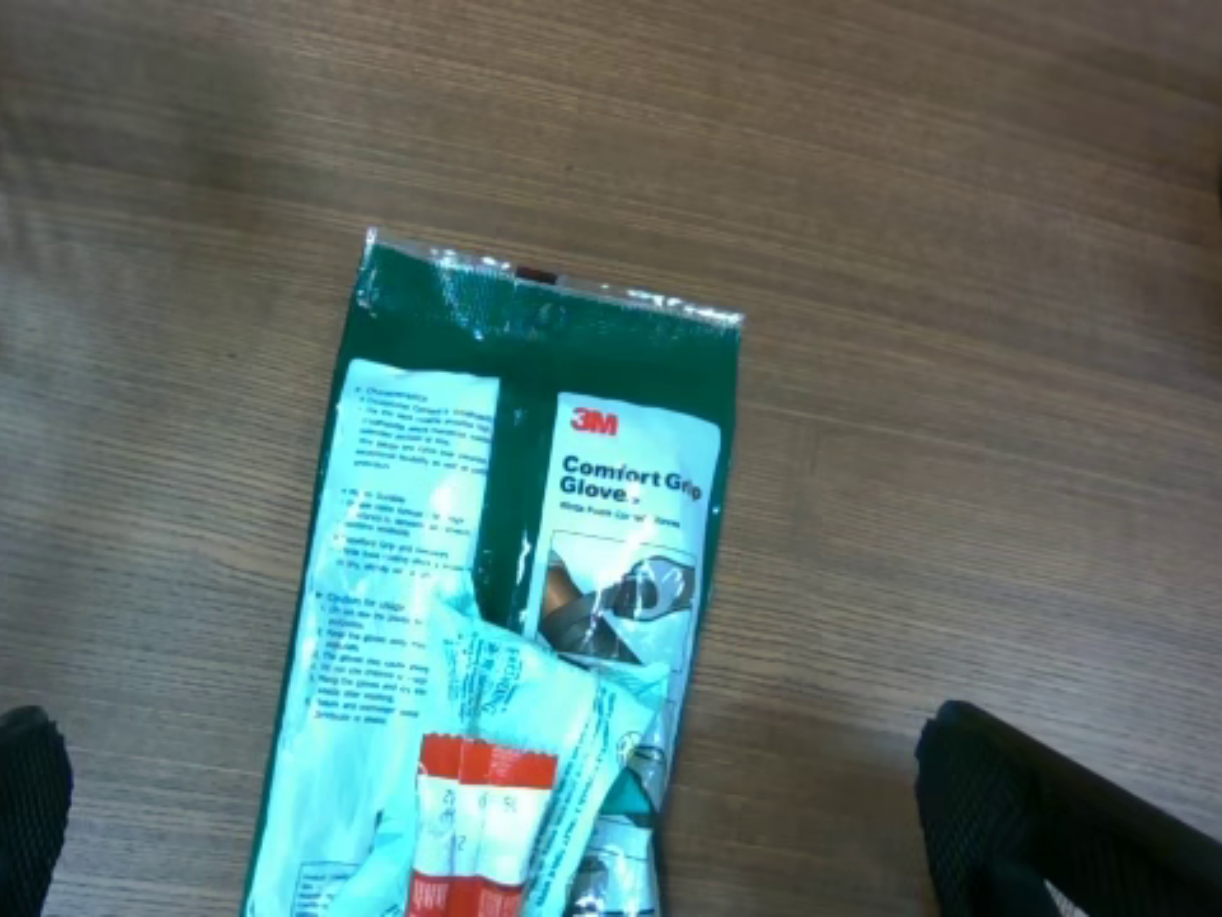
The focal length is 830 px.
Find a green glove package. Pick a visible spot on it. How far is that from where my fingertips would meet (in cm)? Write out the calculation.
Where the fingertips would meet: at (493, 752), depth: about 9.5 cm
Green glove package: at (523, 480), depth: about 27.0 cm
Ahead = object depth - fingertip depth = 27.0 - 9.5 = 17.5 cm
Right of the fingertips: about 0.8 cm
Down from the fingertips: about -2.7 cm
Distance = sqrt(ahead^2 + right^2 + down^2) = sqrt(17.5^2 + 0.8^2 + (-2.7)^2) = 17.7 cm
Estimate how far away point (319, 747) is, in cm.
24.7
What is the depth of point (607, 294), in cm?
29.7
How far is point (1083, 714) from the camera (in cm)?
30.0
